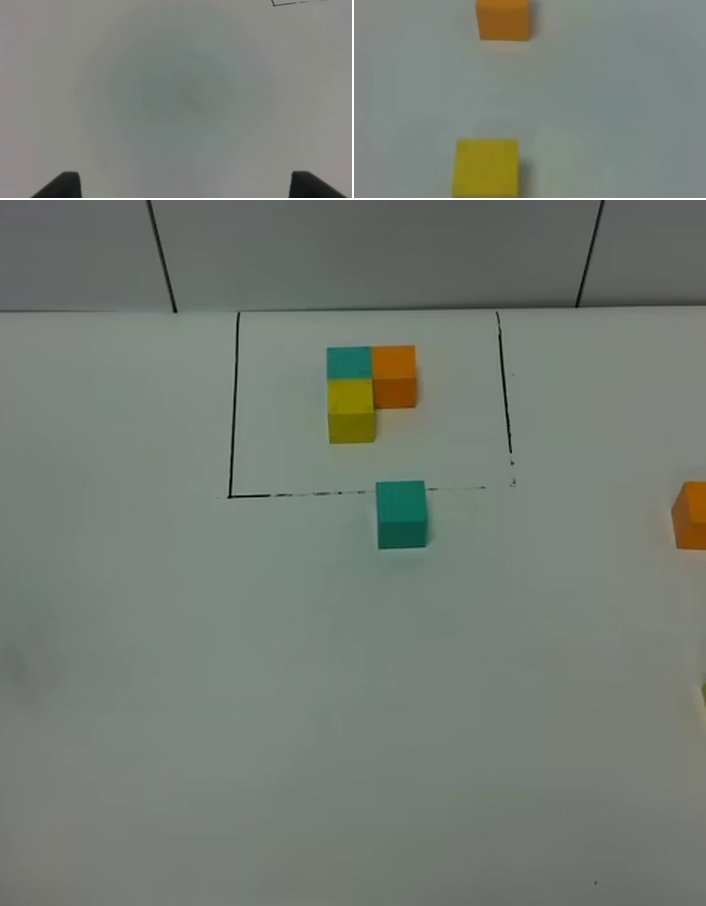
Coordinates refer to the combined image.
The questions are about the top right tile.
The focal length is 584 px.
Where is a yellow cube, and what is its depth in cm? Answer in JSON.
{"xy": [488, 178], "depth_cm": 35.2}
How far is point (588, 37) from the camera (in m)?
0.473
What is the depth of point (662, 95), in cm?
43.9
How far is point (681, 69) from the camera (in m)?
0.455
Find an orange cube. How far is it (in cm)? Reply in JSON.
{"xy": [503, 5], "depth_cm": 43.4}
